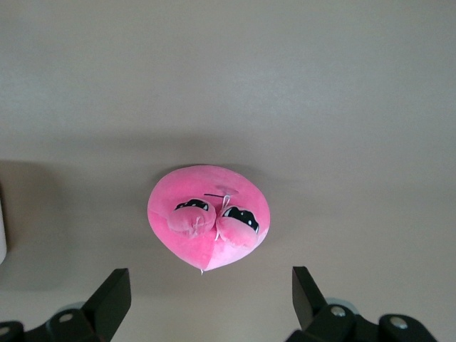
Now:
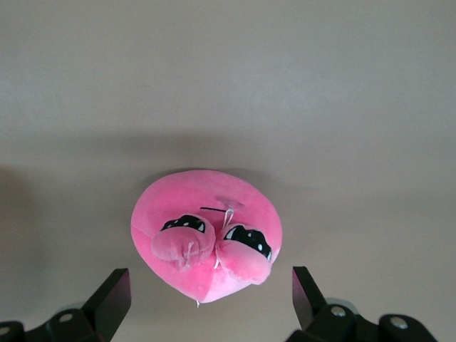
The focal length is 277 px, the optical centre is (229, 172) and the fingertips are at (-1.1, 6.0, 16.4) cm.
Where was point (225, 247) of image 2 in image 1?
[223, 222]
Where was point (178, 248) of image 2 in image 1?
[189, 221]
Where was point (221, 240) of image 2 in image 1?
[220, 217]
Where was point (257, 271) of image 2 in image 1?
[247, 239]
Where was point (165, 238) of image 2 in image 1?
[179, 214]
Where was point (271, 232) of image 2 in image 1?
[260, 214]
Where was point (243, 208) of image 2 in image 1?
[237, 194]
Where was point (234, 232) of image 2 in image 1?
[230, 211]
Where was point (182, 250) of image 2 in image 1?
[192, 222]
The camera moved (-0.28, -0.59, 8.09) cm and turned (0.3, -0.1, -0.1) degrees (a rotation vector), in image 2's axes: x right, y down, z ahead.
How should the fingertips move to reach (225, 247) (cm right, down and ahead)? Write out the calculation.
In image 1: (223, 222)
Lens distortion: small
With the camera's turn undone = (223, 222) rotated by (-0.3, 0.1, 0.1) degrees = (223, 223)
Disparity in y = 223 - 247 = -24 px
Pixels from centre = 223 - 172 = 51 px
Depth = (focal length × move down - pixels from centre × move ahead) / disparity = (277 × (-0.59) - 51 × 8.09) / (-24) = (-163.43 - 412.59) / (-24) = -576.02 / (-24) = 24.0 cm
Right of the camera = (x - centre x) × depth / focal length = (225 - 229) × 24.0 / 277 = -0.3 cm
Down from the camera = (y - centre y) × depth / focal length = (247 - 172) × 24.0 / 277 = 6.5 cm
From the fingertips = (right, down, depth) - fingertips = (-0.3, 6.5, 24.0) - (-1.1, 6.0, 16.4) = (0.8, 0.5, 7.6) cm
Between the fingers? no
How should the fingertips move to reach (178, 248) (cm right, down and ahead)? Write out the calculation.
In image 1: (189, 221)
Lens distortion: small
With the camera's turn undone = (189, 221) rotated by (-0.3, 0.1, 0.1) degrees = (189, 222)
Disparity in y = 222 - 248 = -26 px
Pixels from centre = 222 - 172 = 50 px
Depth = (focal length × move down - pixels from centre × move ahead) / disparity = (277 × (-0.59) - 50 × 8.09) / (-26) = (-163.43 - 404.5) / (-26) = -567.93 / (-26) = 21.8 cm
Right of the camera = (x - centre x) × depth / focal length = (178 - 229) × 21.8 / 277 = -4.0 cm
Down from the camera = (y - centre y) × depth / focal length = (248 - 172) × 21.8 / 277 = 6.0 cm
From the fingertips = (right, down, depth) - fingertips = (-4.0, 6.0, 21.8) - (-1.1, 6.0, 16.4) = (-2.9, 0.0, 5.4) cm
Between the fingers? no
